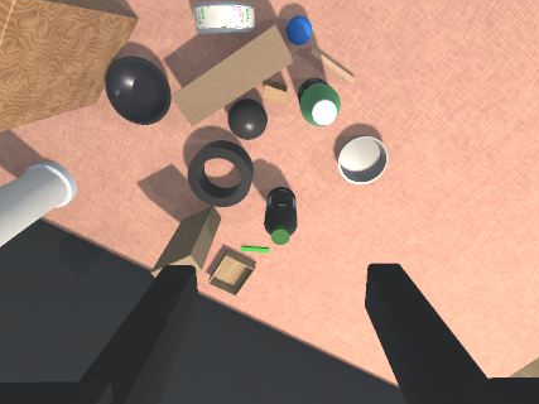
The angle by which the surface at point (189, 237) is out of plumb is 0°.
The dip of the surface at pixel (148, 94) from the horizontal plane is 0°.
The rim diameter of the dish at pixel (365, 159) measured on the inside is 0.082 metres.
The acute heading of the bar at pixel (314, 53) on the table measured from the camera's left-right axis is 31°.
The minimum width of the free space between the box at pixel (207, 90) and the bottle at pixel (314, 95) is 0.038 metres.
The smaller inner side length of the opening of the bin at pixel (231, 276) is 0.066 metres.
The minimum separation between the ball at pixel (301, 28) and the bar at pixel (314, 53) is 0.013 metres.
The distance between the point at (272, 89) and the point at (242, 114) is 0.066 metres.
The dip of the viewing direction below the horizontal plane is 64°.
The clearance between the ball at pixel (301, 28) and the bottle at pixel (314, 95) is 0.051 metres.
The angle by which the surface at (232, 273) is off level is 0°.
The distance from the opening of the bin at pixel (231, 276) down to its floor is 0.026 metres.
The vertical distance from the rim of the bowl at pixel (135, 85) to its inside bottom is 0.029 metres.
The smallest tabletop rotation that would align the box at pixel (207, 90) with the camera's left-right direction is 32°.
